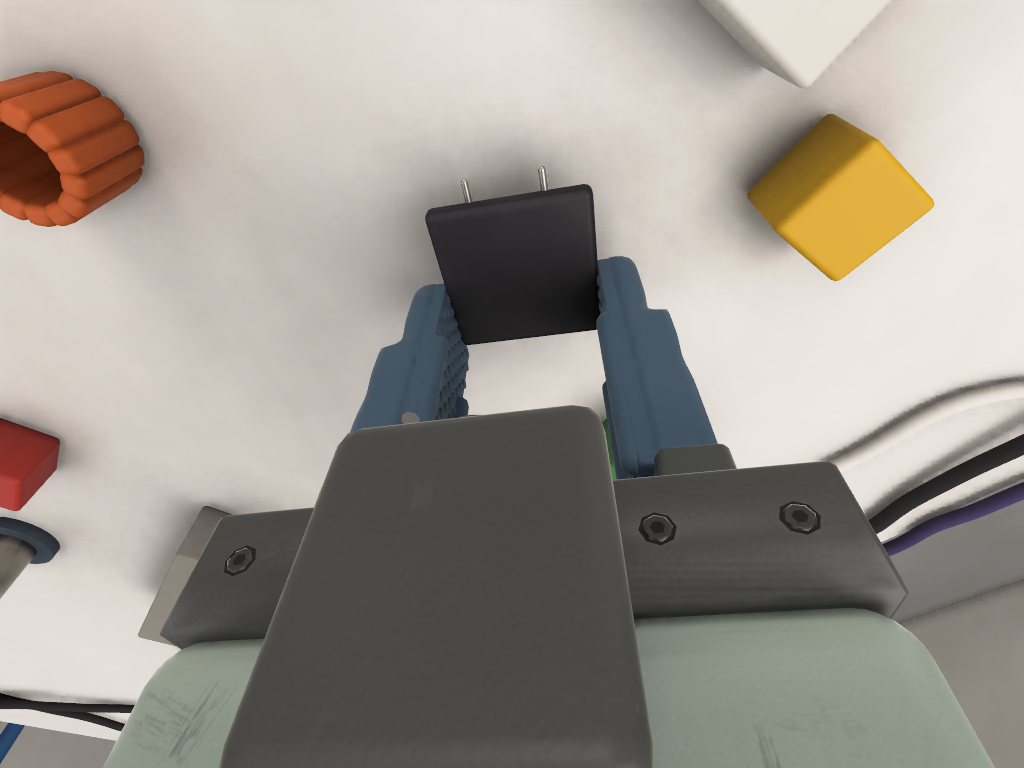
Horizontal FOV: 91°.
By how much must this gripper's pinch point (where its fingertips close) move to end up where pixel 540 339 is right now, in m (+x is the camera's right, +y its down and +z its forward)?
(0.006, 0.006, 0.032)

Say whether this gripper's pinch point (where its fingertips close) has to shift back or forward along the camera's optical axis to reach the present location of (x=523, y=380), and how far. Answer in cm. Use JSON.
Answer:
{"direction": "forward", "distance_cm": 4.6}

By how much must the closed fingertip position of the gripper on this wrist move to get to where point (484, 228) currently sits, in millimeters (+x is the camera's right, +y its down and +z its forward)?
(-12, -18, -24)

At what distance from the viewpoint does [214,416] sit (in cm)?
22.1

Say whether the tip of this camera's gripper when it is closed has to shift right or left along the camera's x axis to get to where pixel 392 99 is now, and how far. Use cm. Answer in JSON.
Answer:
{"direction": "left", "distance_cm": 3.7}

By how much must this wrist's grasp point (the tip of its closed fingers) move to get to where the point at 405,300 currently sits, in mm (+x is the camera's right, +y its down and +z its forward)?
(-43, -7, 22)

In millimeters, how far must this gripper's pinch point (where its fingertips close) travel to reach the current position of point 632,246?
41

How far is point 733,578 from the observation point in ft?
0.198

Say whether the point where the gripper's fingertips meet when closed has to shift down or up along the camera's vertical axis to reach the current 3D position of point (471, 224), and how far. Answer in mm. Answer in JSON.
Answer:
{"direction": "up", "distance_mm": 19}

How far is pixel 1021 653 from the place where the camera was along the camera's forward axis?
163.6cm

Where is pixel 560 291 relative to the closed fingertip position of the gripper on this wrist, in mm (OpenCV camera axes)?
(9, -4, -12)

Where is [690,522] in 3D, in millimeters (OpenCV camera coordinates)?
(24, 18, 67)

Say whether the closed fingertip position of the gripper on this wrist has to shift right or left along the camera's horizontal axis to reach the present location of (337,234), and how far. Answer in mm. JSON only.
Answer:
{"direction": "left", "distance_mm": 61}

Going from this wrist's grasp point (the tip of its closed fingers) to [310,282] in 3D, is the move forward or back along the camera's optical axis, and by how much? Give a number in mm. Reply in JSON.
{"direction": "forward", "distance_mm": 19}

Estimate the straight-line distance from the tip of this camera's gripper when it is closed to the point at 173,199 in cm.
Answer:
11.5

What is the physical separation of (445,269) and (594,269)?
1.63 inches

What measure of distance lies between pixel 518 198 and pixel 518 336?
43mm

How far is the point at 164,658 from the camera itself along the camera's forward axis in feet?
1.347

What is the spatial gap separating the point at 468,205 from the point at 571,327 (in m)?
0.047

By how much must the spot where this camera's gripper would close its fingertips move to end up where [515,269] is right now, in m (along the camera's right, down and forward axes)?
(-0.004, -0.009, -0.016)
